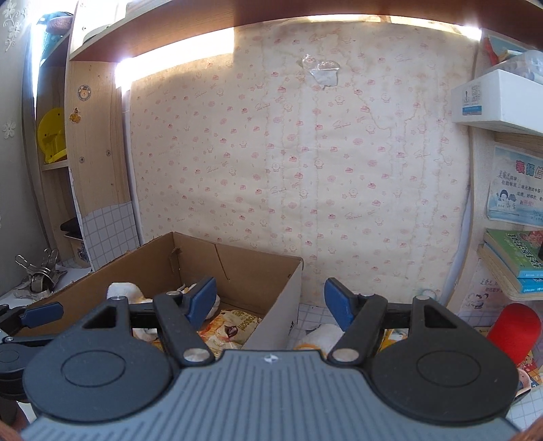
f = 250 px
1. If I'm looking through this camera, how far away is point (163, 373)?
The depth of point (163, 373) is 1.8 inches.
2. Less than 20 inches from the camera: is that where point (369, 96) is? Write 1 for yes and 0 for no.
1
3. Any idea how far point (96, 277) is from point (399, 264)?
A string stretched from point (96, 277) to point (399, 264) would measure 16.5 inches.
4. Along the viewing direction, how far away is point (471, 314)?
The estimated depth of point (471, 314) from the camera is 11.3 inches.
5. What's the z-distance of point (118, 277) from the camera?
Point (118, 277) is at a depth of 11.8 inches.
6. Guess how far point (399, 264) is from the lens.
The depth of point (399, 264) is 13.1 inches.
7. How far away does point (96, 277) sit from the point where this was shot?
In this image, the depth of point (96, 277) is roughly 10.4 inches.
